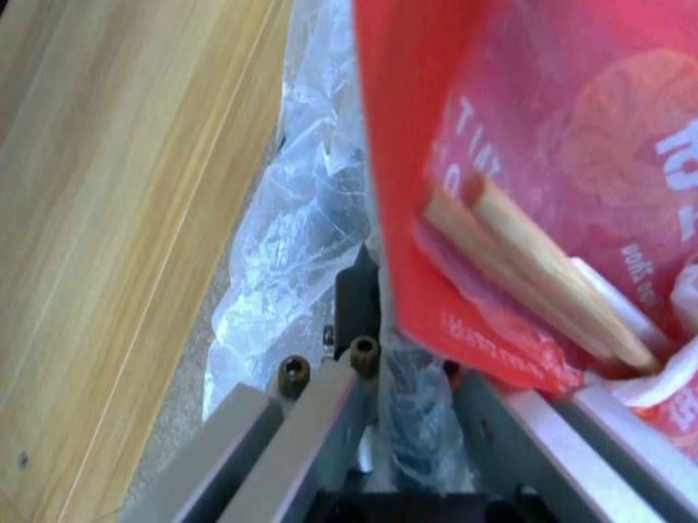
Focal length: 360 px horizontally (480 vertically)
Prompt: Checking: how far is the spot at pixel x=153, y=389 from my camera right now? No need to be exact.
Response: 43 cm

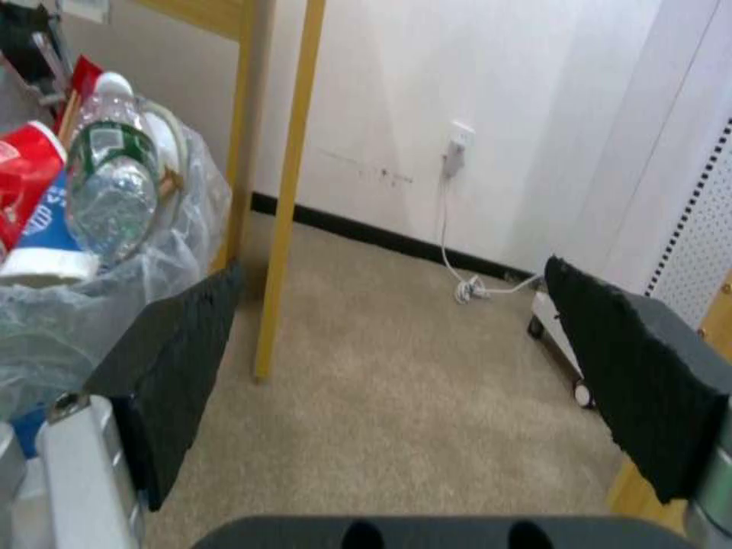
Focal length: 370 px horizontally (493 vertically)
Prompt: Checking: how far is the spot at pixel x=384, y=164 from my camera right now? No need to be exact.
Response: 116 cm

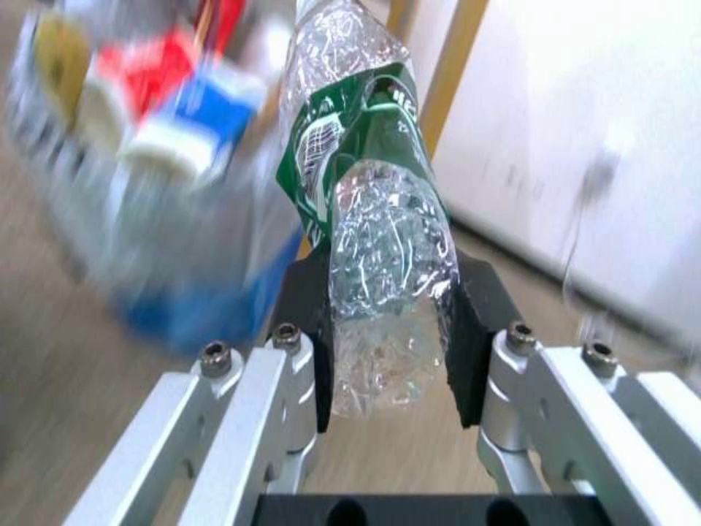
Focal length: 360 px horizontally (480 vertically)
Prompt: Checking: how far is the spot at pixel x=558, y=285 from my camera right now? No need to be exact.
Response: 104 cm

